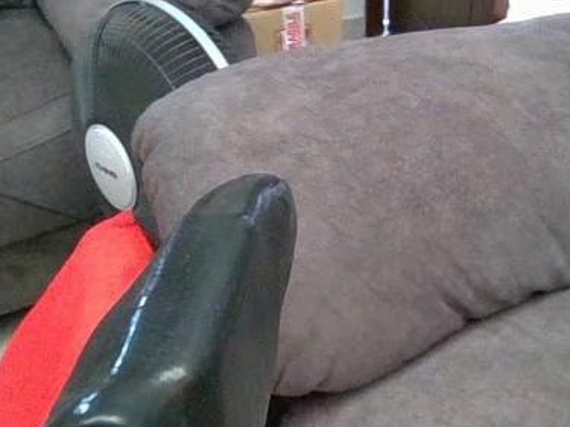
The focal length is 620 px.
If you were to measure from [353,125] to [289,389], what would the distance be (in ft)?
0.57

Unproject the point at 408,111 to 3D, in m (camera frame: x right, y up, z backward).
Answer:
(0.084, 0.070, -0.415)

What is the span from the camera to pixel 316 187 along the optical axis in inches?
14.84

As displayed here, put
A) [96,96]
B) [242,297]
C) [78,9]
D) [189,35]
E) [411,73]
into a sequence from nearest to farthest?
[242,297]
[411,73]
[189,35]
[96,96]
[78,9]

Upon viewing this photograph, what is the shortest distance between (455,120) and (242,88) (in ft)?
0.49

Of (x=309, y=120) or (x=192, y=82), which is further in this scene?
(x=192, y=82)

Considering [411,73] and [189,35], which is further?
[189,35]

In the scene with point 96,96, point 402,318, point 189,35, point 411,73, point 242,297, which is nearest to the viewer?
point 242,297

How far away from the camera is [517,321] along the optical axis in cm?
40.5

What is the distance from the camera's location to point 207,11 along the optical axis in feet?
2.78

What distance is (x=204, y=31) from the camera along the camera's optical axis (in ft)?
2.07

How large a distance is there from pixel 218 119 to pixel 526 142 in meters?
0.22

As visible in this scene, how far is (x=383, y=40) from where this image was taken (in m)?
0.50

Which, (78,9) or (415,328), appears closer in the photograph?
(415,328)

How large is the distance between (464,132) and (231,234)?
1.208 feet

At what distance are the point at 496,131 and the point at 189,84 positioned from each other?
0.744 ft

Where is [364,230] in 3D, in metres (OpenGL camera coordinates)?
(0.049, -0.010, -0.374)

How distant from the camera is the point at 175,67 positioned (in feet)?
2.14

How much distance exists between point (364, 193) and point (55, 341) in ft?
0.73

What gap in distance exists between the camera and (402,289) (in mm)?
379

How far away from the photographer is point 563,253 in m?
0.42

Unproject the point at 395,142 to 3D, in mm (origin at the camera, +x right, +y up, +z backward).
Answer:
(73, 47, -400)

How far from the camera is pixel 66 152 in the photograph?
0.86m
